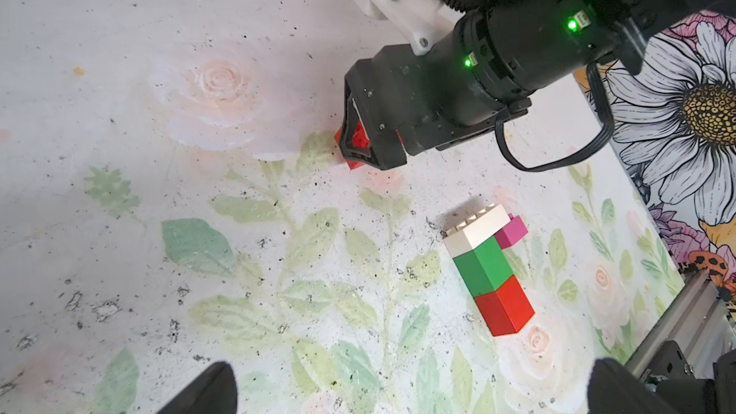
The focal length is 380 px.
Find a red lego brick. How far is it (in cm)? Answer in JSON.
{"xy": [505, 309], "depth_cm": 33.3}
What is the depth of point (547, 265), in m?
0.43
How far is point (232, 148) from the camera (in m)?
0.29
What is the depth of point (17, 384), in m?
0.19
